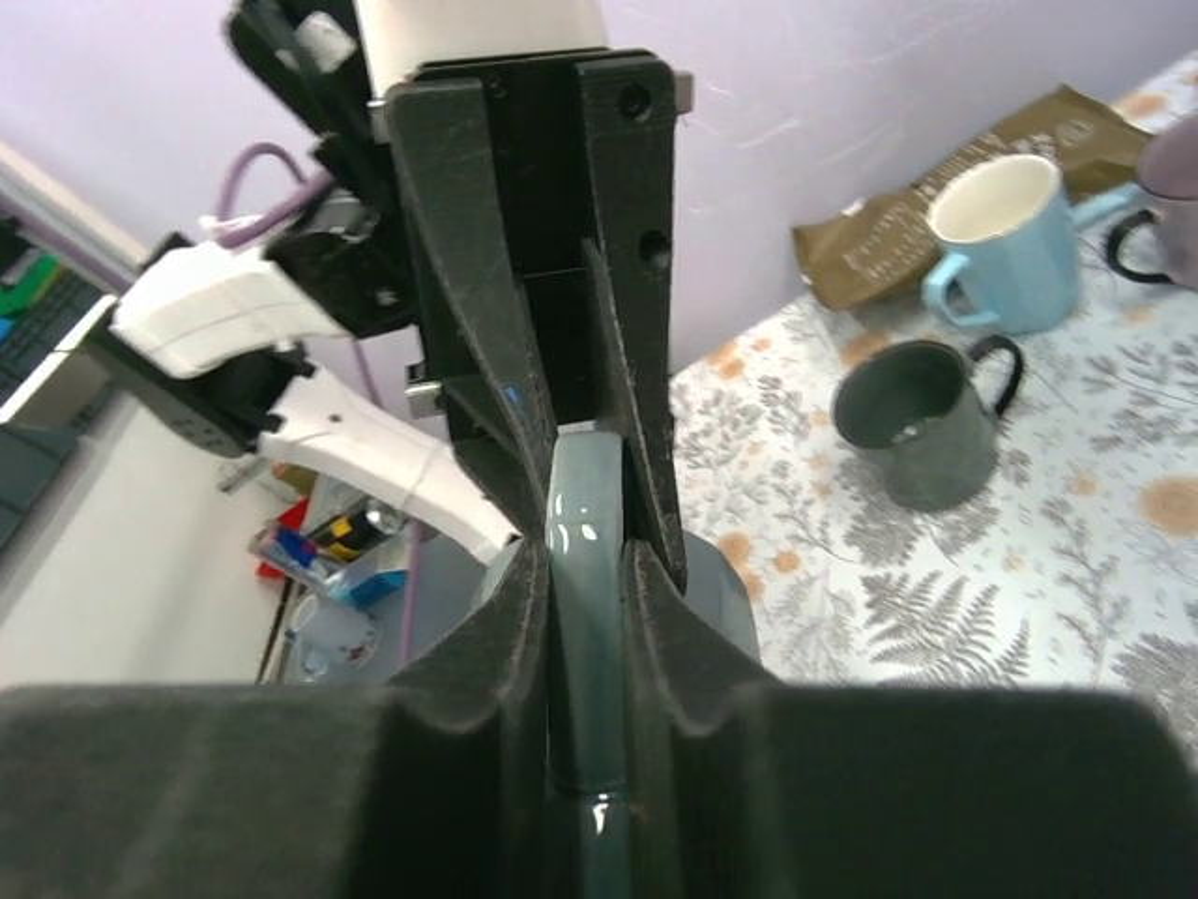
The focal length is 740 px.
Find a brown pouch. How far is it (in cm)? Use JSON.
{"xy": [875, 251], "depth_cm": 62.2}
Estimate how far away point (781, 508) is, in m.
0.608
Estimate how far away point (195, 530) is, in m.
2.468
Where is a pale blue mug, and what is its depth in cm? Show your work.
Pixel: (1004, 225)
Endpoints: (927, 219), (1078, 265)
Span in pixels = sqrt((1078 - 927)^2 + (265 - 219)^2) = 158 px
Real span: about 10.7 cm
Depth = focal length * real span / span in pixels = 740 * 10.7 / 158 = 50.1 cm
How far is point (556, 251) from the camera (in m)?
0.185
